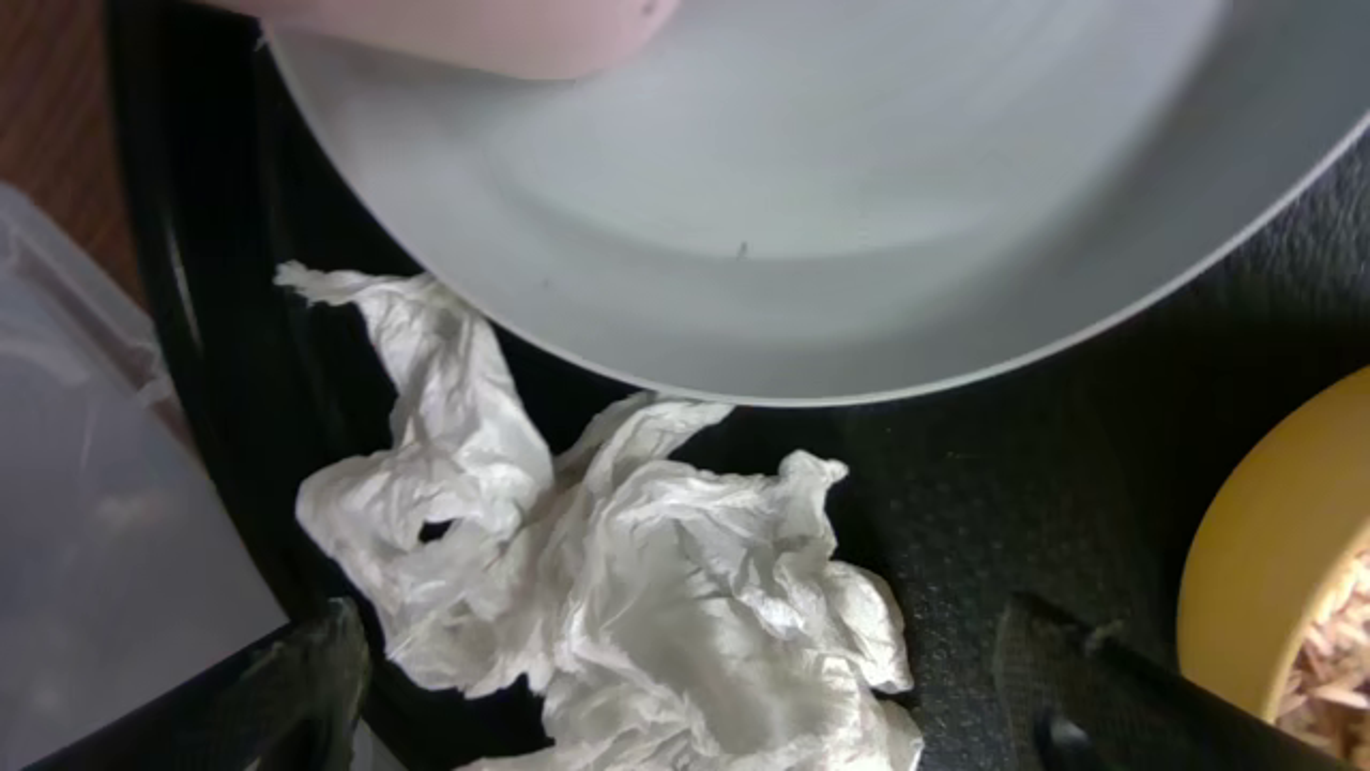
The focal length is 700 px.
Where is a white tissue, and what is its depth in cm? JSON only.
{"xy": [630, 577], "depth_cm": 11.9}
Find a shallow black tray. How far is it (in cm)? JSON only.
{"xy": [1034, 482], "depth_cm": 12.9}
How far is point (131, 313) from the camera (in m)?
0.160
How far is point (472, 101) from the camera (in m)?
0.135
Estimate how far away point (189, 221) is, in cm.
14.1
